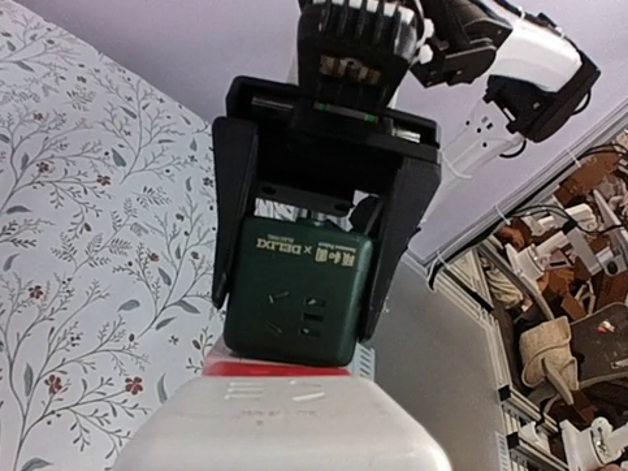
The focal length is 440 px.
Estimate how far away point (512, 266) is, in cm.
131.2
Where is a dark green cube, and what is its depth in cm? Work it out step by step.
Location: (293, 310)
Edges: (285, 362), (310, 221)
Size in the image = √((310 - 285)² + (362 - 221)²) = 143 px
True size ≈ 5.9 cm
Depth = focal length × true size / size in the image = 440 × 5.9 / 143 = 18.2 cm
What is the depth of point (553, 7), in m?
0.532
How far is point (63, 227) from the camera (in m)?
0.417
